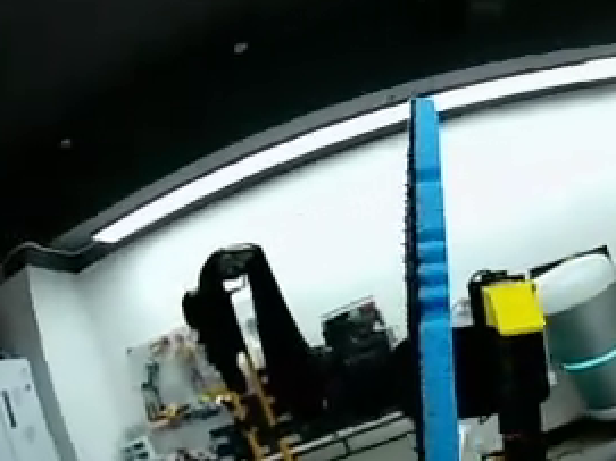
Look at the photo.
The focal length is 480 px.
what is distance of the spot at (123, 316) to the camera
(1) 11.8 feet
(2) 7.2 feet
(1) 11.8 feet
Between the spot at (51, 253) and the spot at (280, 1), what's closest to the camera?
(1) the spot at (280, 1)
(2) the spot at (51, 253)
(1) the spot at (280, 1)
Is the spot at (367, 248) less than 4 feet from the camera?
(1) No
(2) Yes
(1) No
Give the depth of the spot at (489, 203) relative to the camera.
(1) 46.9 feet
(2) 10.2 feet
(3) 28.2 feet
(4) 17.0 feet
(2) 10.2 feet
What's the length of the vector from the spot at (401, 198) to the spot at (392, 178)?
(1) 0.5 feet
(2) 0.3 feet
(1) 0.5 feet
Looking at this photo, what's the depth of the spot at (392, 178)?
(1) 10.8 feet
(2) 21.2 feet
(1) 10.8 feet
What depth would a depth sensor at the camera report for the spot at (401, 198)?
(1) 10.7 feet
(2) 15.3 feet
(1) 10.7 feet
